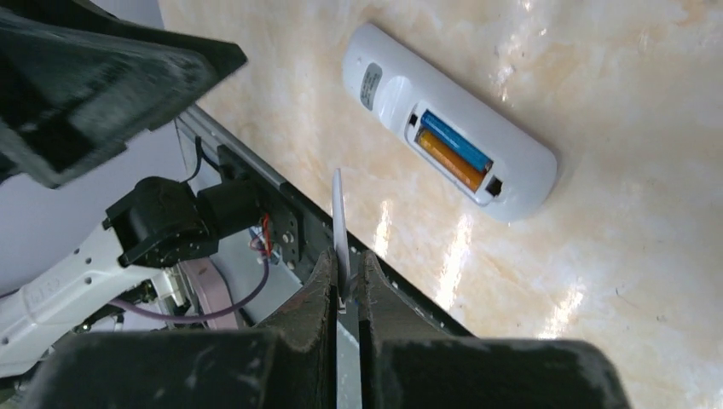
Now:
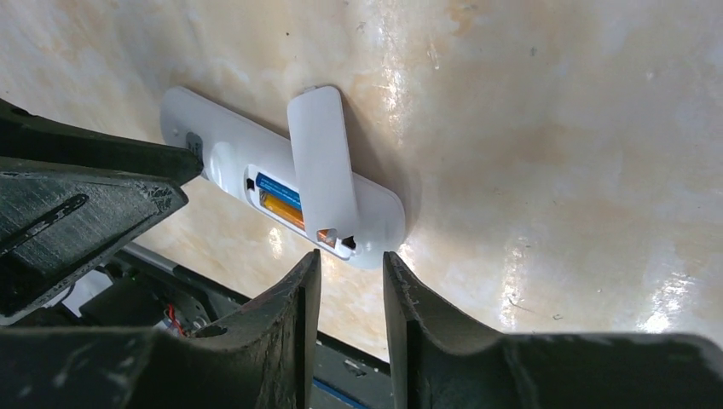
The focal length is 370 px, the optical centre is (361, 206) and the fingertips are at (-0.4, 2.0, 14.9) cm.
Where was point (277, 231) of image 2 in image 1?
[403, 172]
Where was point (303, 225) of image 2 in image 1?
[449, 165]
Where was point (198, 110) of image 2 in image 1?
[381, 44]
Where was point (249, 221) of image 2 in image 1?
[379, 156]
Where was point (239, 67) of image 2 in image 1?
[436, 13]
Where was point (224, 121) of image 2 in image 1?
[403, 58]
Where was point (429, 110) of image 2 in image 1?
[615, 91]
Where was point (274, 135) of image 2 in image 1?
[447, 80]
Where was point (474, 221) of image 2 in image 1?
[613, 205]
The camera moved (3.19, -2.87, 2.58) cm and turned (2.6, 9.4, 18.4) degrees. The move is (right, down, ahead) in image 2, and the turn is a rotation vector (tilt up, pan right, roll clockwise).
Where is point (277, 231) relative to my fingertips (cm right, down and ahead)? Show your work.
In image 1: (403, 172)
Lens distortion: small
With the camera's turn undone = (403, 172) rotated by (-2.6, -9.4, -18.4) degrees = (333, 187)
Shift in x = 333 − 277 = 56 px
Pixels from centre = 333 − 361 = -28 px
Depth = (focal length × move right − pixels from centre × move ahead) ÷ shift = (370 × 3.19 − (-28) × 2.58) ÷ 56 = (1180.3 − (-72.24)) ÷ 56 = 1252.54 ÷ 56 = 22.4 cm
Right of the camera = (x − centre x) × depth ÷ focal length = (277 − 361) × 22.4 ÷ 370 = -5.1 cm
Down from the camera = (y − centre y) × depth ÷ focal length = (231 − 206) × 22.4 ÷ 370 = 1.5 cm
Offset = (right, down, depth) − fingertips = (-5.1, 1.5, 22.4) − (-0.4, 2.0, 14.9) = (-4.7, -0.5, 7.5) cm
Is that point where the fingertips would close? no
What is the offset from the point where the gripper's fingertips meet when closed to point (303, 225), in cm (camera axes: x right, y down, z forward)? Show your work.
In image 1: (449, 165)
Lens distortion: small
With the camera's turn undone = (449, 165) rotated by (-2.6, -9.4, -18.4) degrees = (373, 167)
Shift in x = 373 − 303 = 70 px
Pixels from centre = 373 − 361 = 12 px
Depth = (focal length × move right − pixels from centre × move ahead) ÷ shift = (370 × 3.19 − 12 × 2.58) ÷ 70 = (1180.3 − 30.96) ÷ 70 = 1149.34 ÷ 70 = 16.4 cm
Right of the camera = (x − centre x) × depth ÷ focal length = (303 − 361) × 16.4 ÷ 370 = -2.6 cm
Down from the camera = (y − centre y) × depth ÷ focal length = (225 − 206) × 16.4 ÷ 370 = 0.8 cm
Offset = (right, down, depth) − fingertips = (-2.6, 0.8, 16.4) − (-0.4, 2.0, 14.9) = (-2.2, -1.2, 1.5) cm
Is that point where the fingertips would close? no
